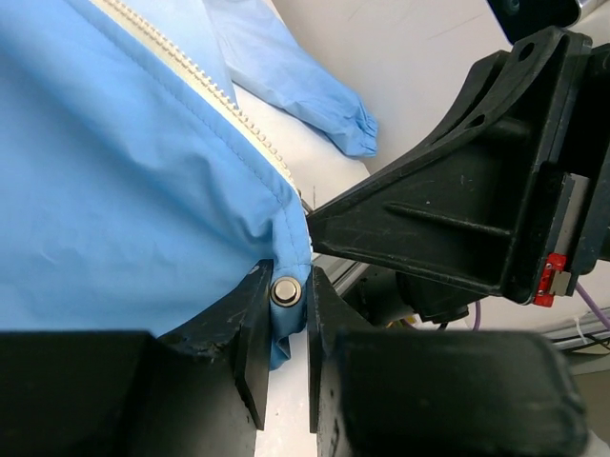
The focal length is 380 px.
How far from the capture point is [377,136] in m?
0.74

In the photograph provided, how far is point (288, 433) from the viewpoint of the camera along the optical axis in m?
0.32

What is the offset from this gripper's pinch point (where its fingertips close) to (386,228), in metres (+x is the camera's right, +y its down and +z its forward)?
(0.039, -0.018, 0.004)

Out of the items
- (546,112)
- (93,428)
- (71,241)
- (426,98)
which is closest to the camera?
(93,428)

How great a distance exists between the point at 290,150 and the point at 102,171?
362 millimetres

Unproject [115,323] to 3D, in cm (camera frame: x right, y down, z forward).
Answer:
(-9.2, 4.4, 18.1)

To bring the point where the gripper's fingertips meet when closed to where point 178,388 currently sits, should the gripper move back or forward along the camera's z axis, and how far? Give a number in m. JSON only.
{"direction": "back", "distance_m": 0.101}

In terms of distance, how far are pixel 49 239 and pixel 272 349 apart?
11.7cm

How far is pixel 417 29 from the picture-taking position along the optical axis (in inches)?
25.48

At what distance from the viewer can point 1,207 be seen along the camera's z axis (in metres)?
0.16

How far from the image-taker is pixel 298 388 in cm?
34.6

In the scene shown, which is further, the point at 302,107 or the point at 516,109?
the point at 302,107

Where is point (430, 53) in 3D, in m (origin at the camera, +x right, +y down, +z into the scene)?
(0.219, -0.311, 0.648)

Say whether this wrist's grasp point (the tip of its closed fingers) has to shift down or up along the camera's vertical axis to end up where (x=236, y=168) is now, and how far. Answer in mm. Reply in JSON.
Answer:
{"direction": "up", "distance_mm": 42}

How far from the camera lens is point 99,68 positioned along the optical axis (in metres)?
0.15

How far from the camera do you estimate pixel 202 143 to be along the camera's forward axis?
6.03 inches

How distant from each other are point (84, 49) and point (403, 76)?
0.63m

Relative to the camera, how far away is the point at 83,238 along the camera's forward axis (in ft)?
0.56

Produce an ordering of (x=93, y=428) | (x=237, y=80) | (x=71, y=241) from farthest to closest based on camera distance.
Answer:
(x=237, y=80) → (x=71, y=241) → (x=93, y=428)

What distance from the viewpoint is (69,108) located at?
0.16 metres

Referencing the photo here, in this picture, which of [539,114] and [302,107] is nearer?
[539,114]

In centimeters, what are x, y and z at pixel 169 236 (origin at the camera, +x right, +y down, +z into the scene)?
(-6.4, 0.2, 17.7)

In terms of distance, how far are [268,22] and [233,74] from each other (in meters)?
0.17

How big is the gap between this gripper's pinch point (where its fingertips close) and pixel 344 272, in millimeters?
357

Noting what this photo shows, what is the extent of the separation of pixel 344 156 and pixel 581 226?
1.699 ft

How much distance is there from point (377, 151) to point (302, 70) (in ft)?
0.74

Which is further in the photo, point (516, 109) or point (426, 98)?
point (426, 98)
